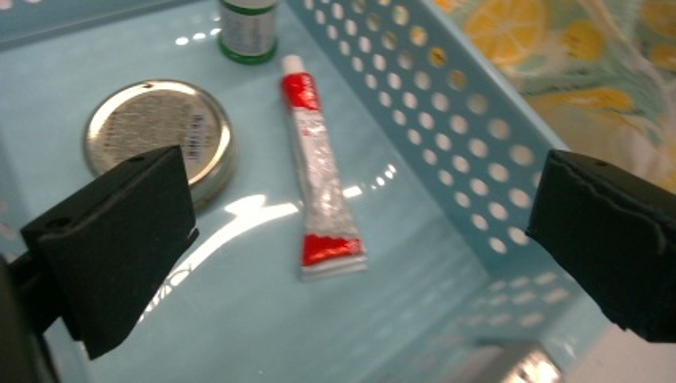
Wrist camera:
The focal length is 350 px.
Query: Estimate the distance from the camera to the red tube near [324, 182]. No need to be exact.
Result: About 7 in.
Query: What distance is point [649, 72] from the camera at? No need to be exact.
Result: About 7 in.
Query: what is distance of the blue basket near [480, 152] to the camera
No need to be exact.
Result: About 7 in.
